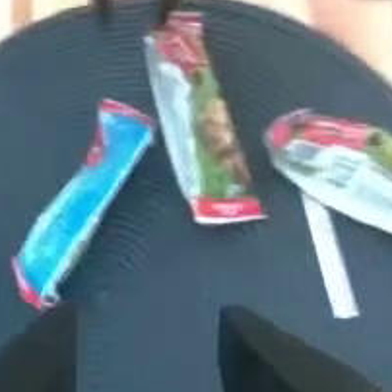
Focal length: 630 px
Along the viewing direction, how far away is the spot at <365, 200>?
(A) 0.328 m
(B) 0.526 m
A
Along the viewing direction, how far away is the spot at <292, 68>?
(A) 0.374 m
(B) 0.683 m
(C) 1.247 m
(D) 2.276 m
A
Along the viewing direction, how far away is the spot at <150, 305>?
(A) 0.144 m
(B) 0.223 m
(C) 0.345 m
C
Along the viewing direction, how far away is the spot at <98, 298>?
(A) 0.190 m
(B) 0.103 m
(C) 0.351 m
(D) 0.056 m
C
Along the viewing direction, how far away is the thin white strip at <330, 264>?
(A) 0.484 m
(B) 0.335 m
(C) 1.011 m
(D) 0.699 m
B
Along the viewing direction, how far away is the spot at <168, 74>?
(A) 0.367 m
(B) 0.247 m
A
